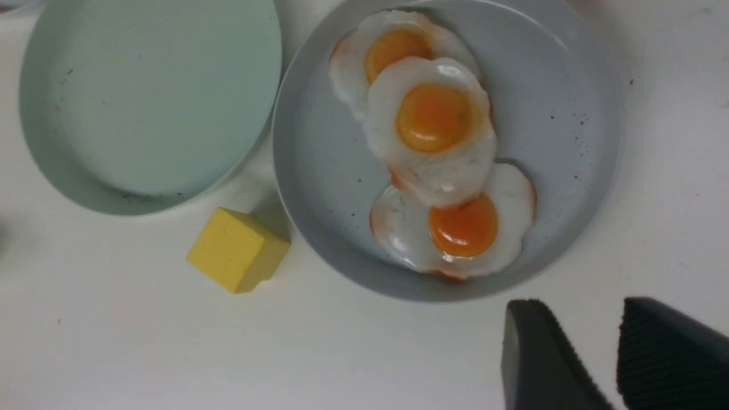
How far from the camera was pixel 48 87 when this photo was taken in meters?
0.357

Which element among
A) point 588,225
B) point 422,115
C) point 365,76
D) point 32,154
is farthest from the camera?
point 32,154

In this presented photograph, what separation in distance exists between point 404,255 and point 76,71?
0.864 feet

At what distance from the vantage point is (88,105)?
1.159ft

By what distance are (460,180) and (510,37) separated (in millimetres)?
91

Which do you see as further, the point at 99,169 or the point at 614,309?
the point at 99,169

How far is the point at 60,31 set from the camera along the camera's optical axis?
0.356 m

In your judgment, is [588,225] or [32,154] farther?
[32,154]

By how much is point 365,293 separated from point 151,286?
0.139 meters

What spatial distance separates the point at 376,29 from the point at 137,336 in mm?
239

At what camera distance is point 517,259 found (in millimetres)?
274

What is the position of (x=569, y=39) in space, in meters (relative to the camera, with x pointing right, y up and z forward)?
(0.105, 0.095, 0.281)

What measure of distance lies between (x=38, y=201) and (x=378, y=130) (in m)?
0.244

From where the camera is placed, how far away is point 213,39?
33.9 cm

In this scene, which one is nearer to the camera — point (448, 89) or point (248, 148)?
point (448, 89)

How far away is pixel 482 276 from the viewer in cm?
27.6

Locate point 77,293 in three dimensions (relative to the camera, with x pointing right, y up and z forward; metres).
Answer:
(-0.194, -0.052, 0.338)

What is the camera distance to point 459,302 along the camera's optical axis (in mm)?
264

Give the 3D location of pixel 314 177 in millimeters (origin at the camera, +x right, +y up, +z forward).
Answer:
(-37, 22, 308)

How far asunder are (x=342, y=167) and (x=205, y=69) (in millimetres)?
117

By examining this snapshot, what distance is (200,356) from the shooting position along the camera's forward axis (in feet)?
1.028

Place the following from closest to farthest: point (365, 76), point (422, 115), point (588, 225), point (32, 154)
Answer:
point (588, 225) < point (422, 115) < point (365, 76) < point (32, 154)

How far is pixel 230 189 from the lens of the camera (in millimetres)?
324
